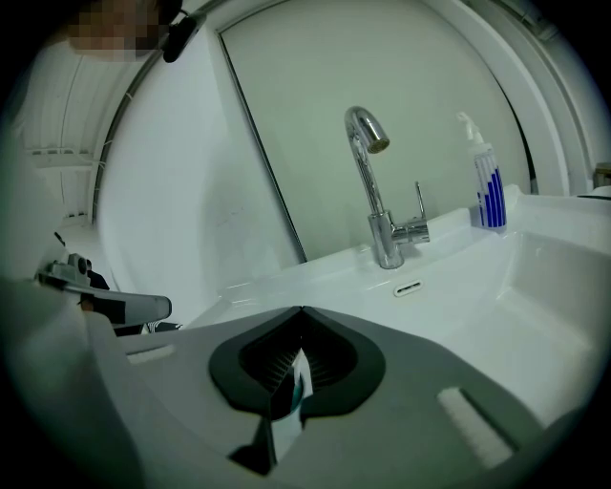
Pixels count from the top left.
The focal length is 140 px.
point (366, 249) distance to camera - 31 centimeters
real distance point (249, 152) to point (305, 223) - 32 centimeters
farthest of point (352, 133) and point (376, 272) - point (376, 272)
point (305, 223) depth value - 51 centimeters
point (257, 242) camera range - 39 centimeters
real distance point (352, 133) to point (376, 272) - 25 centimeters
